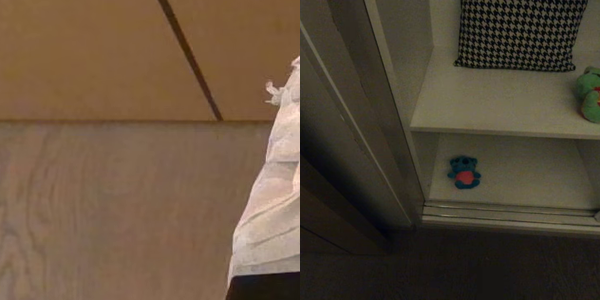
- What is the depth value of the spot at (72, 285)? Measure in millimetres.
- roughly 736 mm
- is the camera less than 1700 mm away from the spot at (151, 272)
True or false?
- true
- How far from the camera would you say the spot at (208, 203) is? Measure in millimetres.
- roughly 719 mm
